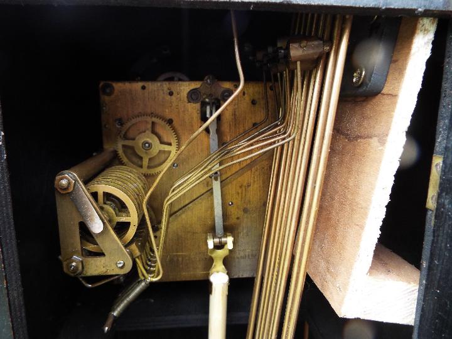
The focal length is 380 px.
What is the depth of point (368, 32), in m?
0.202
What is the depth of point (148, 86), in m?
0.304
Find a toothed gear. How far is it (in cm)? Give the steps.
Position in the image: (147, 144)
Endpoints: (116, 150), (176, 136)
Span in pixels = sqrt((176 - 116)**2 + (150 - 136)**2) = 62 px
Actual span ~ 5.0 cm
Distance from the camera = focal length * actual span / span in pixels = 380 * 5.0 / 62 = 30.6 cm
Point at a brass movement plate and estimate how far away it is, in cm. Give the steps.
Position in the image: (200, 198)
Endpoints: (162, 83), (240, 275)
Span in pixels = sqrt((240 - 162)**2 + (275 - 83)**2) = 207 px
Actual span ~ 17.2 cm
Distance from the camera = focal length * actual span / span in pixels = 380 * 17.2 / 207 = 31.6 cm
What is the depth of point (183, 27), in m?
0.377
